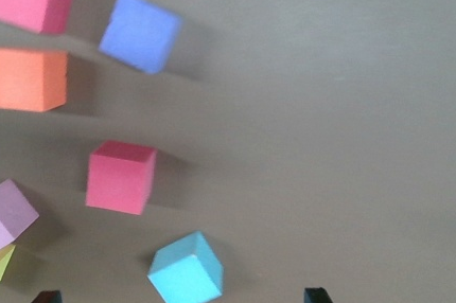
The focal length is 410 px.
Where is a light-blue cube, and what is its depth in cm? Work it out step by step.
Pixel: (186, 273)
Opposite edges: (156, 289), (218, 258)
Size in pixels = √((218 - 156)² + (289 - 258)²) = 69 px
True size ≈ 8.2 cm
Depth = focal length × true size / size in pixels = 410 × 8.2 / 69 = 48.7 cm
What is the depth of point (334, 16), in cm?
43.2
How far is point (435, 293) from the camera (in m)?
0.51
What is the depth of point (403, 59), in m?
0.44
